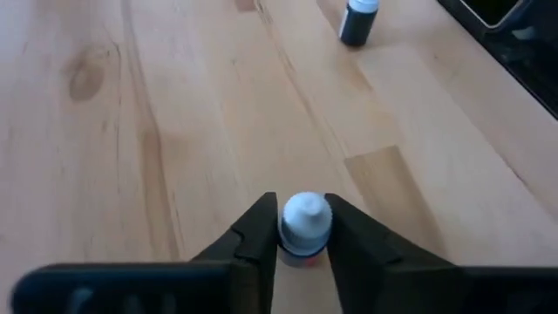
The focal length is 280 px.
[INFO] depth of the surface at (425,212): 136 mm.
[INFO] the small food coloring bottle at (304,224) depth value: 85 mm.
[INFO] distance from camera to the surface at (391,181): 143 mm.
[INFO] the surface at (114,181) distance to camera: 131 mm.
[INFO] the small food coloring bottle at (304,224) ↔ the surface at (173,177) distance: 78 mm.
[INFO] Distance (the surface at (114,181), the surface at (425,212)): 149 mm.
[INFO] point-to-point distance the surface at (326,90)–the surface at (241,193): 82 mm.
